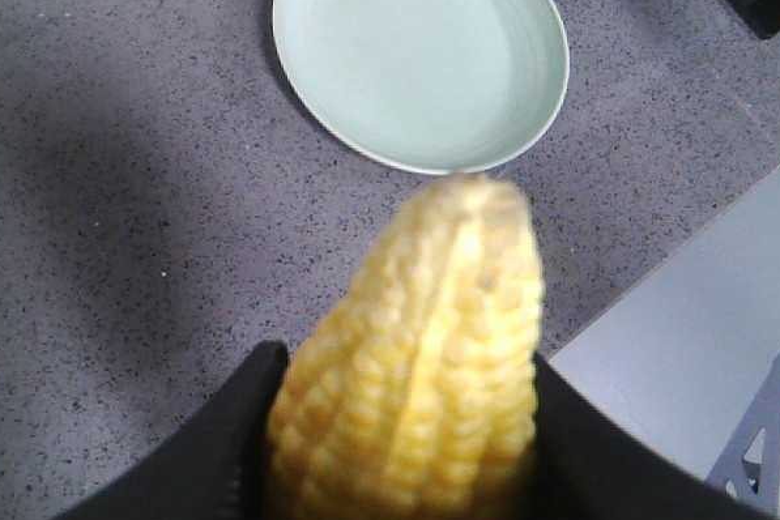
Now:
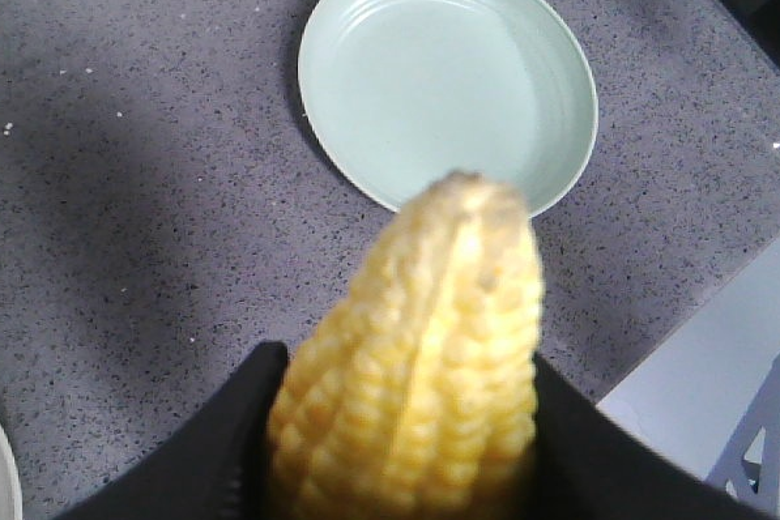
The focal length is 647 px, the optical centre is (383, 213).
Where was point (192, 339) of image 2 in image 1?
[164, 273]
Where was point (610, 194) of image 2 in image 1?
[582, 148]
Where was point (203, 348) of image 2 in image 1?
[174, 282]
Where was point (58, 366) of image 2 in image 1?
[30, 294]
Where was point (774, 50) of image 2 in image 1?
[749, 14]
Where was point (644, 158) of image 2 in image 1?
[617, 115]
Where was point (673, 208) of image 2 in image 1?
[644, 163]
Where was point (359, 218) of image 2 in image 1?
[332, 164]
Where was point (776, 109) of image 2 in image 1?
[750, 71]
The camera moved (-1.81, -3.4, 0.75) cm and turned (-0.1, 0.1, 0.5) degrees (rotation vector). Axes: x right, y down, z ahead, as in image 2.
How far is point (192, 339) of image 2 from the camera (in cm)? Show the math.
Match in image 1: (164, 273)
Lens distortion: small
Corrected for the turn = (164, 273) rotated by (0.1, -0.1, -0.5) degrees = (163, 274)
Parallax in y = 274 - 339 = -65 px
Pixels from centre = 274 - 213 = 61 px
Depth = (focal length * move down - pixels from centre * move ahead) / parallax = (647 * (-3.4) - 61 * 0.75) / (-65) = (-2199.8 - 45.75) / (-65) = -2245.55 / (-65) = 34.5 cm
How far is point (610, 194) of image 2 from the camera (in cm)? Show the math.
Match in image 1: (582, 148)
Lens distortion: small
Corrected for the turn = (582, 148) rotated by (0.1, -0.1, -0.5) degrees = (580, 145)
Parallax in y = 145 - 194 = -49 px
Pixels from centre = 145 - 213 = -68 px
Depth = (focal length * move down - pixels from centre * move ahead) / parallax = (647 * (-3.4) - (-68) * 0.75) / (-49) = (-2199.8 - (-51)) / (-49) = -2148.8 / (-49) = 43.9 cm
